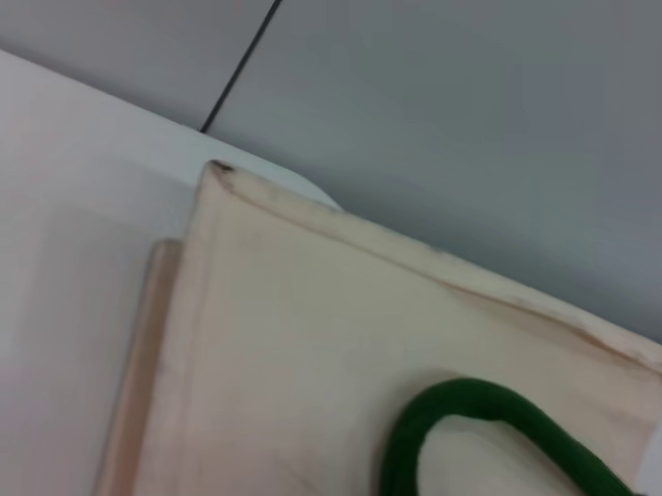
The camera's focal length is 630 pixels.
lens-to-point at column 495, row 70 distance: 29.3 centimeters
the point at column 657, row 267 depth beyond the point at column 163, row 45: 11.7 centimeters
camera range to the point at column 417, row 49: 28.5 centimeters
